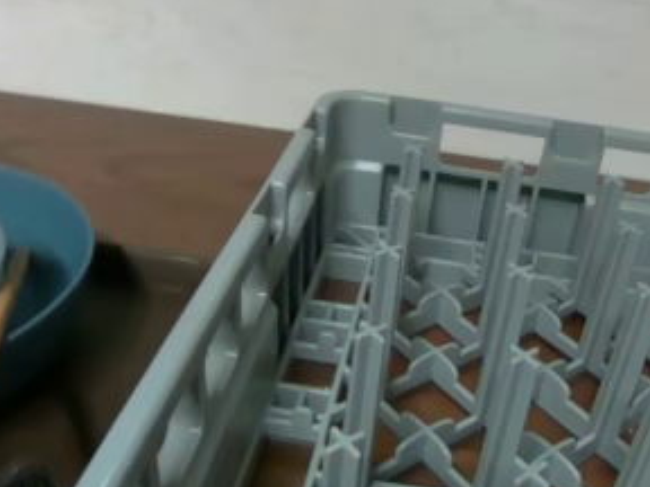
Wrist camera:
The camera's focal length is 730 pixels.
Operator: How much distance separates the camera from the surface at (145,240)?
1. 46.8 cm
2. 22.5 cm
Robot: 1. 46.8 cm
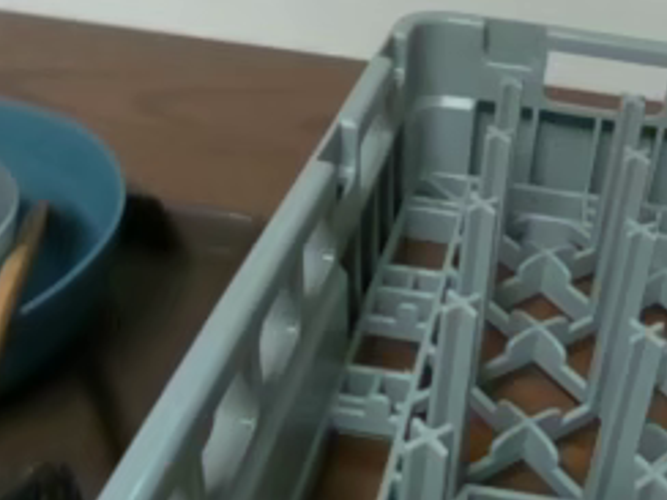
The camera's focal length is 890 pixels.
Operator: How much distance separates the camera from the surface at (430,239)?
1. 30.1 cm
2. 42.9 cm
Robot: 2. 42.9 cm
